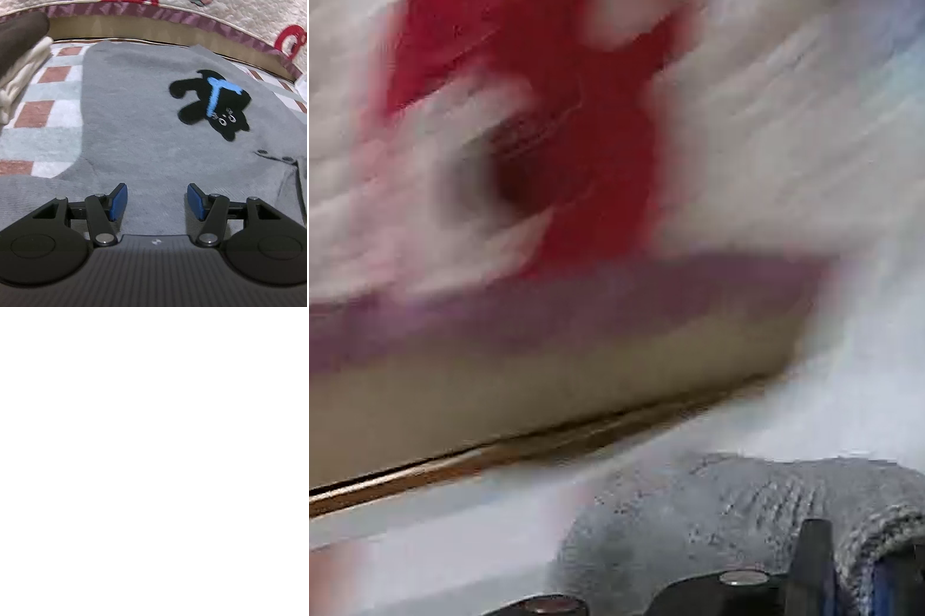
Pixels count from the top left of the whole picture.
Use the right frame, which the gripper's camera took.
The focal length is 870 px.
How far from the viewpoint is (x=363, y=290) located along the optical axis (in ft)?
1.612

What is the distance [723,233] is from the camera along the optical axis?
49.5cm

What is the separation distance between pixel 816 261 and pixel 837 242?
0.017 meters

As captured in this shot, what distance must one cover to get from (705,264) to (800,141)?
0.087 metres

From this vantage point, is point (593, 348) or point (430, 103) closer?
point (430, 103)

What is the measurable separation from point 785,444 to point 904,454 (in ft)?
0.228

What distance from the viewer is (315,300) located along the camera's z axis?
49.3 cm

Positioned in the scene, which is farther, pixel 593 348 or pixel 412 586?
pixel 593 348

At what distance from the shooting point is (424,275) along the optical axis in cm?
45.0

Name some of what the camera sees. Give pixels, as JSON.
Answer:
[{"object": "bunched grey sleeve", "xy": [766, 510]}]

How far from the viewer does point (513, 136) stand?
0.445m

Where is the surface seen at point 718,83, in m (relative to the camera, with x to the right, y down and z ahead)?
(0.052, -0.122, 0.471)

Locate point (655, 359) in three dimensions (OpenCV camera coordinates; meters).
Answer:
(0.023, 0.030, 0.525)

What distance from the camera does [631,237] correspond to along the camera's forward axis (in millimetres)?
479

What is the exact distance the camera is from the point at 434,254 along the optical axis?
446mm

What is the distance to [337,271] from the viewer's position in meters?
0.488

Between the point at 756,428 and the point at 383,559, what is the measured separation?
222 millimetres
